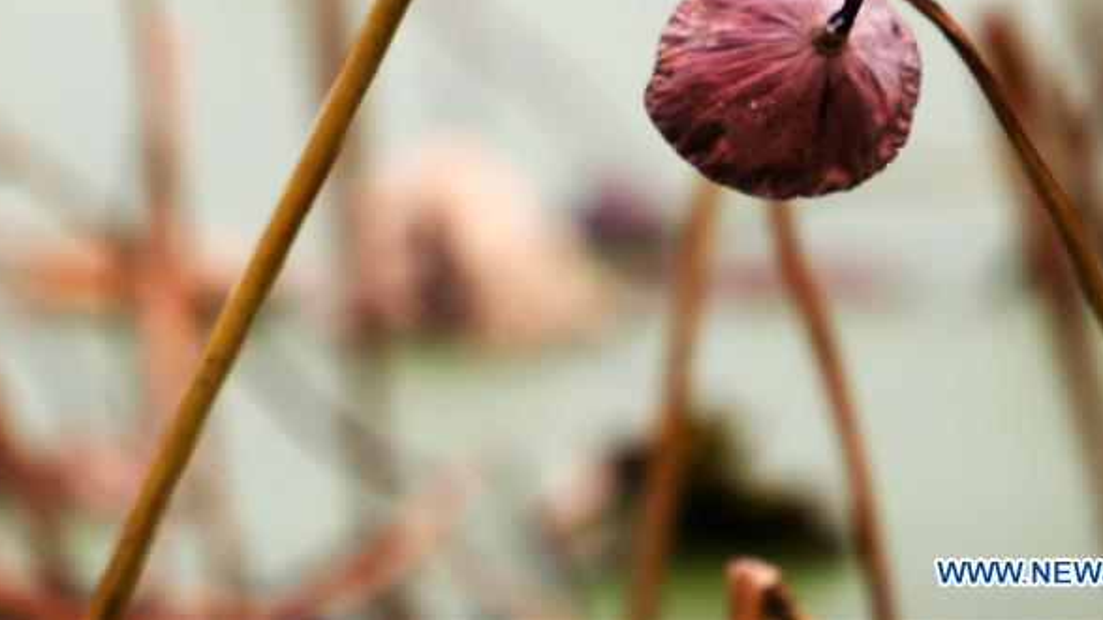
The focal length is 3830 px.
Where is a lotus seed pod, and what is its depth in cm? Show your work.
Pixel: (784, 77)
Edge pixels: (656, 66), (919, 87)
Apparent span = sqrt((919 - 656)^2 + (87 - 66)^2) = 264 px
Physical span ≈ 9.8 cm
Distance from the camera = focal length * physical span / apparent span = 3830 * 9.8 / 264 = 142.2 cm
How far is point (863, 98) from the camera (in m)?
1.42
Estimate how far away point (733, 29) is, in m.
1.41
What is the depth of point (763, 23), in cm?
141.6
